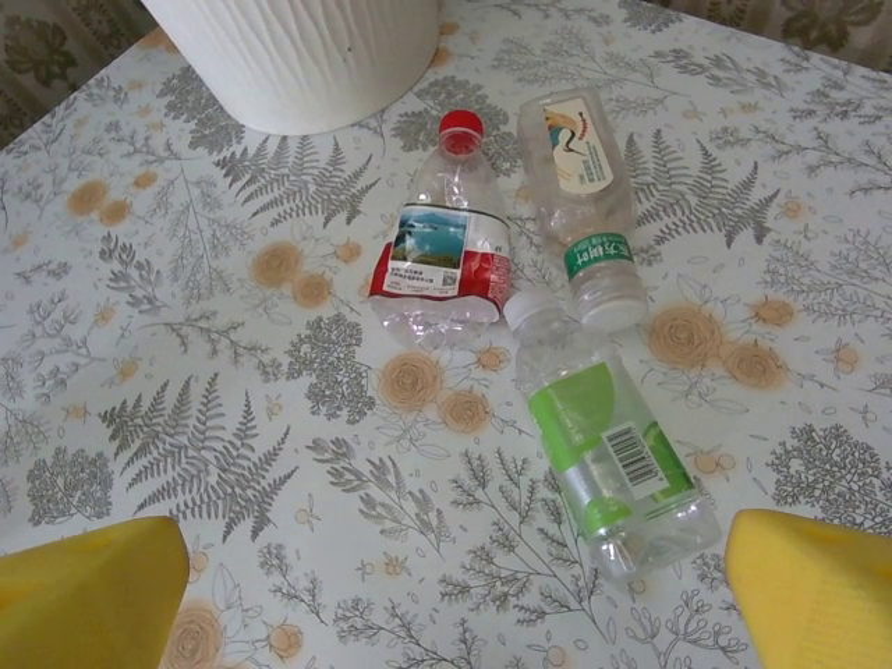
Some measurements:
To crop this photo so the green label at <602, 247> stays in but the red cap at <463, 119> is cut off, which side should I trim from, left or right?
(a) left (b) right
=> (a)
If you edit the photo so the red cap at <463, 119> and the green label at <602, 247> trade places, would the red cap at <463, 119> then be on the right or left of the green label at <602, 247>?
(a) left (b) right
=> (b)
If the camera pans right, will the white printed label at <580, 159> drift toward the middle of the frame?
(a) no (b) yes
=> (b)
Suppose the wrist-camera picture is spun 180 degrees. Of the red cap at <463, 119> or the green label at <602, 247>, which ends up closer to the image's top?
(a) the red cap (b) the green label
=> (b)
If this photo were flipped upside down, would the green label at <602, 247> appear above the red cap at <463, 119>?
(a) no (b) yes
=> (b)
